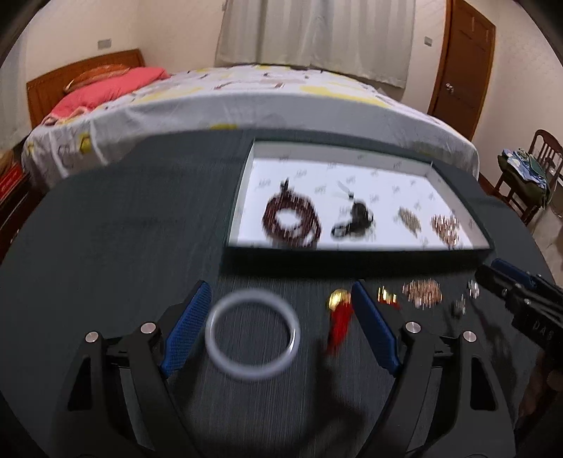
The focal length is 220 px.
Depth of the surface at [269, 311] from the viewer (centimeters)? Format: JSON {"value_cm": 16.2}
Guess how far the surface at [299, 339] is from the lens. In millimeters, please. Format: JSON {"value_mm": 142}
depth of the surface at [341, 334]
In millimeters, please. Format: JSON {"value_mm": 142}
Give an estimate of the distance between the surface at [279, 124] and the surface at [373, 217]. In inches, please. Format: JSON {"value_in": 14.5}
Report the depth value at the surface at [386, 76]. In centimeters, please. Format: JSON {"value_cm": 139.2}
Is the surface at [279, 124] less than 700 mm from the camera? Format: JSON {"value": true}
